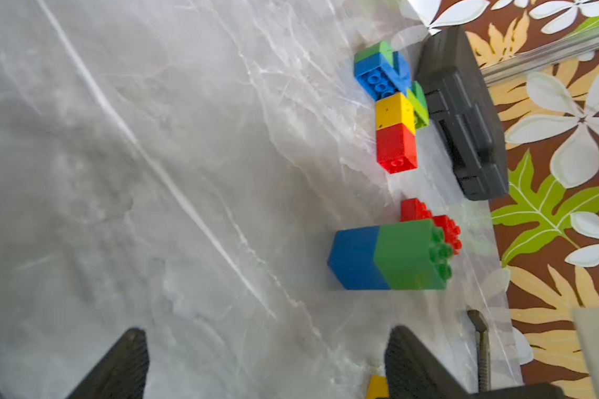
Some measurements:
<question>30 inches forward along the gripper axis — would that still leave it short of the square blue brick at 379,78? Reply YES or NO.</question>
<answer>NO</answer>
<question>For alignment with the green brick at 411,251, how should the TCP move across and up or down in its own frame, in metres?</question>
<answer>Move the gripper 0.097 metres to the right and 0.076 metres down.</answer>
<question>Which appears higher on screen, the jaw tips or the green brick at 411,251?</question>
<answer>In the image, the green brick at 411,251 appears higher than the jaw tips.</answer>
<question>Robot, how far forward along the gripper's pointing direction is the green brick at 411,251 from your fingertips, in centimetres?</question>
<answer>Looks like 12.0 centimetres.</answer>
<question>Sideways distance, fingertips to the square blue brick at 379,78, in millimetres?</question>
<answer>Around 125 millimetres to the right.</answer>
